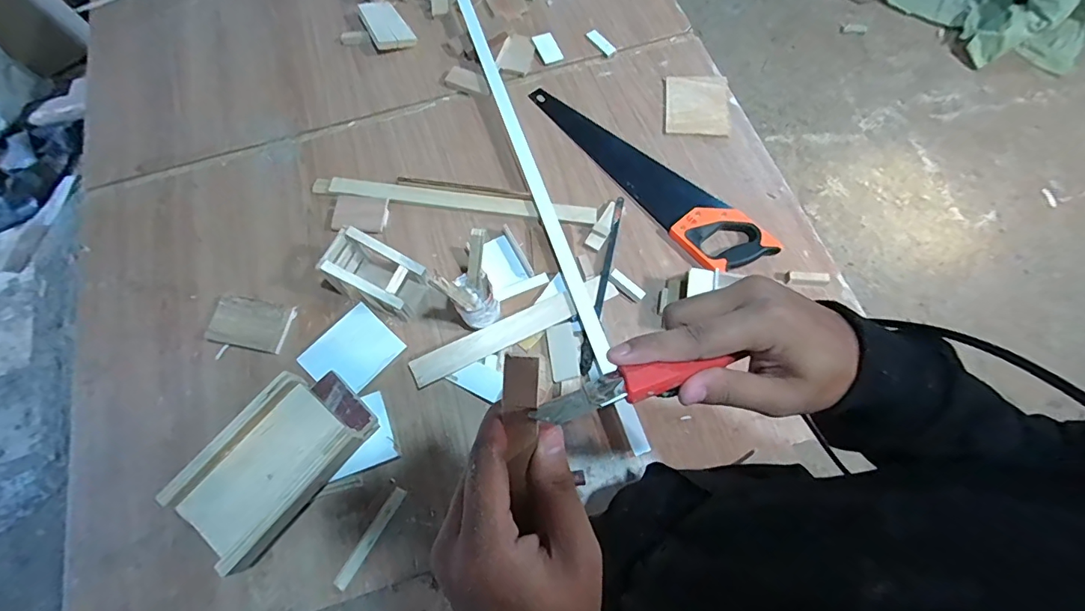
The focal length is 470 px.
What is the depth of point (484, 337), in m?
0.721
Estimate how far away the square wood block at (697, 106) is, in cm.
89.5
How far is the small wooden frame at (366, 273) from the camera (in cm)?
73.5
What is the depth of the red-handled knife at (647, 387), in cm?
24.7
